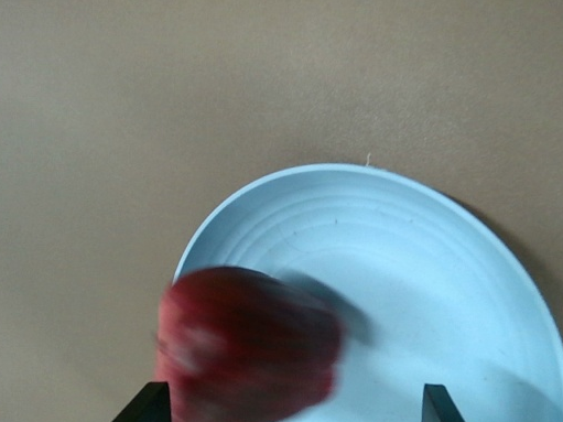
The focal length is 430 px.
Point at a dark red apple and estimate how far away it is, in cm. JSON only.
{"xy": [249, 346], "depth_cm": 15.7}
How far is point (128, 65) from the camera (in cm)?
25.7
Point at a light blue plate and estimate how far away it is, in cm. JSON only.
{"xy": [441, 307], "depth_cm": 18.8}
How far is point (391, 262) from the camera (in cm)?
19.5
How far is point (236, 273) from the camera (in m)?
0.172
